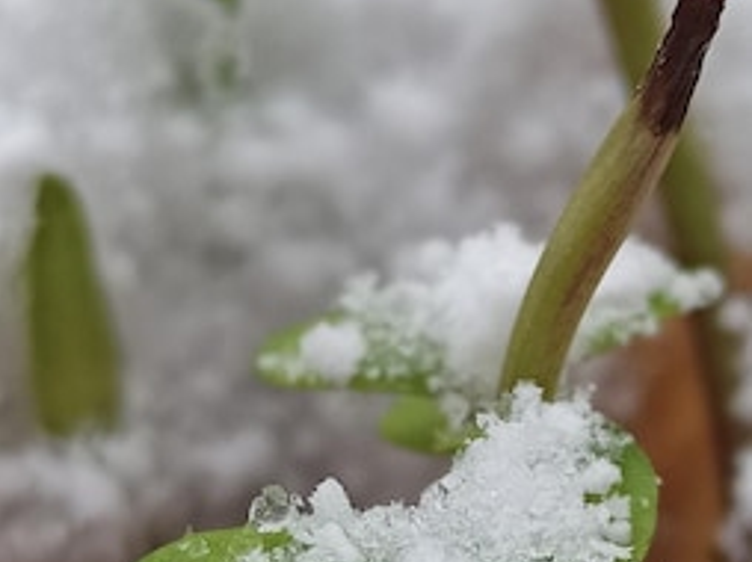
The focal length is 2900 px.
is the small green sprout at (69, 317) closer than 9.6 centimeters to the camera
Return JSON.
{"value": false}
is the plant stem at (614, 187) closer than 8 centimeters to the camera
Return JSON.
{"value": false}
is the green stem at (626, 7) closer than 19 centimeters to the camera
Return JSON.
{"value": true}
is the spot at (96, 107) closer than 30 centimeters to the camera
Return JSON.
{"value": true}
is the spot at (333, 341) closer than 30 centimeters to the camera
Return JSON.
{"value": true}
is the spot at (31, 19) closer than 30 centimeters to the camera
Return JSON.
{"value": true}
